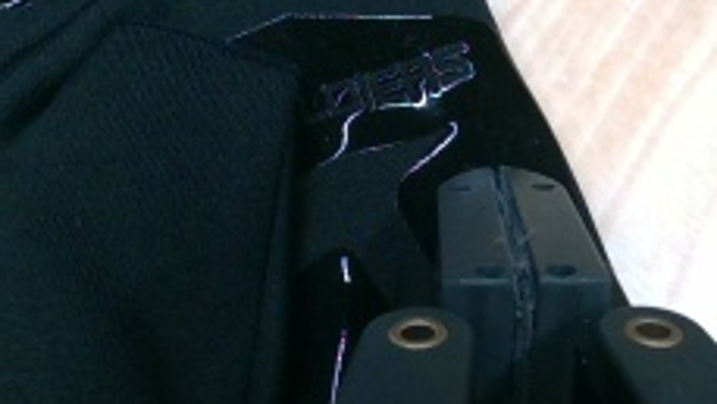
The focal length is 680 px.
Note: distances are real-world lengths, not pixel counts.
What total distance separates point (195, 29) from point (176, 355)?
5.2 centimetres

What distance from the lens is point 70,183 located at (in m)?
0.102

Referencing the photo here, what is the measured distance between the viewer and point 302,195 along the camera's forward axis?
0.343 feet

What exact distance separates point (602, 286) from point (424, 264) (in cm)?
2.6

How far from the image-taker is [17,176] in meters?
0.103

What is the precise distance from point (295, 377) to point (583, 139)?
67 mm

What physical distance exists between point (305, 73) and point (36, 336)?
0.054 meters

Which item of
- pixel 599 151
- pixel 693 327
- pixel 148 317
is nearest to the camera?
pixel 693 327

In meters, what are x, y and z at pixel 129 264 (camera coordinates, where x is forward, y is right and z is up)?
(0.099, -0.031, -0.009)

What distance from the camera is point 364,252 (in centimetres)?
10.0

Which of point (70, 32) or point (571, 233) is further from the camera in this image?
point (70, 32)

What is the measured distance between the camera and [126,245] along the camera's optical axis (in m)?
0.100

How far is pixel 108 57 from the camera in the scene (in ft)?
0.364

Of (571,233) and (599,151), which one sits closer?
(571,233)

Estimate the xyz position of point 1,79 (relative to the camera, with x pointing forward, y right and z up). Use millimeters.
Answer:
(111, -53, 18)

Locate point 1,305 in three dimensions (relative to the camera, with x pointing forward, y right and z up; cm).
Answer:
(9.6, -4.7, -1.4)

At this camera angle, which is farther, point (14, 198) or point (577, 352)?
point (14, 198)

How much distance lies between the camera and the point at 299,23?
0.114 m

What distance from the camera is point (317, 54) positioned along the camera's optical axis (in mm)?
113

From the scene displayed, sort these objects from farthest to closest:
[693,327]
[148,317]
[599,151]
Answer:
[599,151] → [148,317] → [693,327]

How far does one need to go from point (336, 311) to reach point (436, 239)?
0.018 meters

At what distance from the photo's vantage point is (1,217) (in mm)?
100
